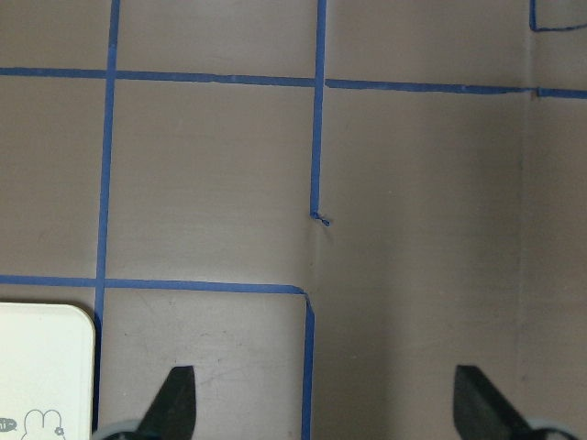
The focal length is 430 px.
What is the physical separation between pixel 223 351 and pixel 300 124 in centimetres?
27.4

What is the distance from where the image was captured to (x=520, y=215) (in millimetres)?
489

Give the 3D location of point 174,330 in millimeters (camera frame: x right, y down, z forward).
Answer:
(-137, 123, 483)

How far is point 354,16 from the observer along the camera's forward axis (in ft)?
1.62

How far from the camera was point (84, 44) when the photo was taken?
49.0 centimetres

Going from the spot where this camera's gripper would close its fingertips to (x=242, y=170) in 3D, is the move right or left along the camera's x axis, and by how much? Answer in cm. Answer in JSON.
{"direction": "left", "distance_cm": 7.3}

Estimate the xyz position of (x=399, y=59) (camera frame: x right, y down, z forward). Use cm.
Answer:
(12.0, -18.8, 49.2)

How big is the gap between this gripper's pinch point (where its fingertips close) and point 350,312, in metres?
0.33

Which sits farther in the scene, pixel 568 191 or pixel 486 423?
pixel 568 191

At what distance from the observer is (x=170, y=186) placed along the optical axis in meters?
0.49

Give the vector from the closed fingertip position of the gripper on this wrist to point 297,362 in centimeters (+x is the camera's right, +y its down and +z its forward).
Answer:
(-1.0, 10.2, 32.3)

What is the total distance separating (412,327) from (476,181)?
0.18 meters

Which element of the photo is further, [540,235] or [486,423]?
[540,235]

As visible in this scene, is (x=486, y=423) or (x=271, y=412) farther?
(x=271, y=412)

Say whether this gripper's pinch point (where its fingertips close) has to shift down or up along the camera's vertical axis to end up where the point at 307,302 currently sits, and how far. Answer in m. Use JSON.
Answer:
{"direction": "down", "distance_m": 0.034}

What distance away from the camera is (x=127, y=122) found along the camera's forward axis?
489 millimetres

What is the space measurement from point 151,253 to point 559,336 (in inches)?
18.72

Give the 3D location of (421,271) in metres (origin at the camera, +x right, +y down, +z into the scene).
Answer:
(0.144, 0.057, 0.486)

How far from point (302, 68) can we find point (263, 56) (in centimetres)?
4.7

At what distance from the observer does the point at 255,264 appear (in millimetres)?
486

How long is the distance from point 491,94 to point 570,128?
0.10 metres

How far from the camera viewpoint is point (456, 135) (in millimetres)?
490

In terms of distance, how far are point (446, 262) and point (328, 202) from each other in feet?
0.50

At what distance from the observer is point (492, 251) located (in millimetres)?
488

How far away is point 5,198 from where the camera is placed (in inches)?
19.12
